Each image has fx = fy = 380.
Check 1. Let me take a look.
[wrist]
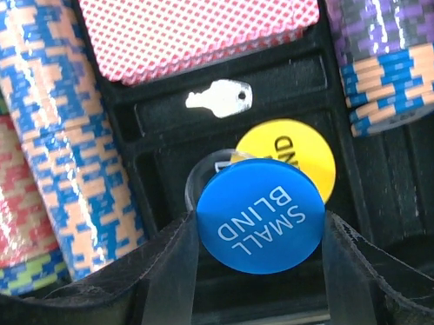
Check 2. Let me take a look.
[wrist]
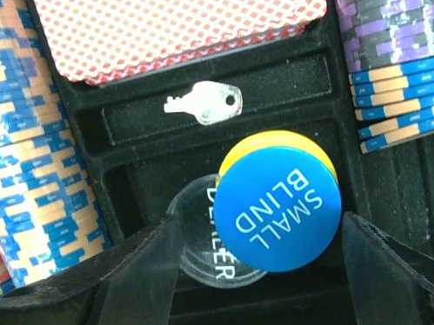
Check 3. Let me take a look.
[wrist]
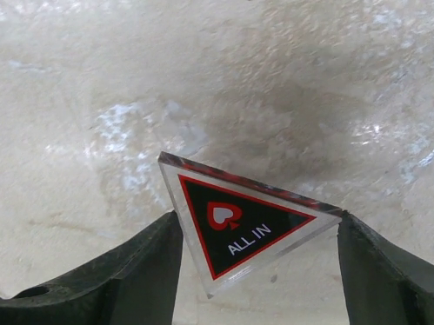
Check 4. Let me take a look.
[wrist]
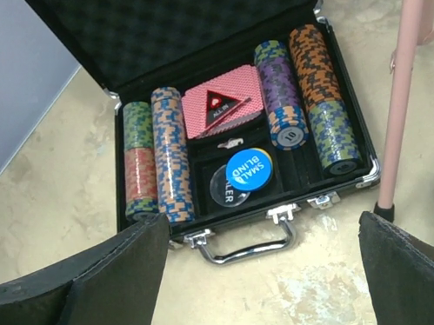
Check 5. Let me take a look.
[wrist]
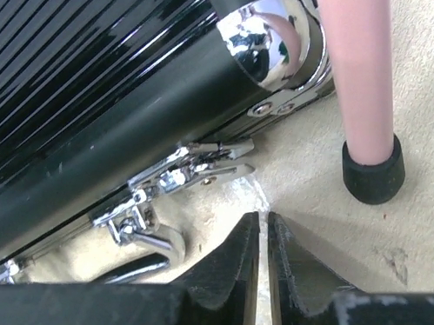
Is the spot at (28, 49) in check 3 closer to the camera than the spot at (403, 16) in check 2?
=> no
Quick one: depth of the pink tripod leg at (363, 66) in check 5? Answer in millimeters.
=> approximately 75 millimeters
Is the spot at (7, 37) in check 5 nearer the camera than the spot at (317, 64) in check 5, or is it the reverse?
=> the spot at (317, 64) in check 5
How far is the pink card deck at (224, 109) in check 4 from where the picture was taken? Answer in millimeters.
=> approximately 448 millimeters
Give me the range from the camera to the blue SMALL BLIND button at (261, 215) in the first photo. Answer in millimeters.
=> approximately 141 millimeters
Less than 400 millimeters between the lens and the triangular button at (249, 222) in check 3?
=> yes
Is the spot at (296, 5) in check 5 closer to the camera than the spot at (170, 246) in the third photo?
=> yes
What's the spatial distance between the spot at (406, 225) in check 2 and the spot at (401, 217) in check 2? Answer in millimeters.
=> approximately 5 millimeters
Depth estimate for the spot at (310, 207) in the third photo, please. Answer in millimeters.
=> approximately 156 millimeters
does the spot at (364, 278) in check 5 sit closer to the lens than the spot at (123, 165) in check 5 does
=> no
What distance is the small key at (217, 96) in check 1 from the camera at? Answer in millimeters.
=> approximately 182 millimeters
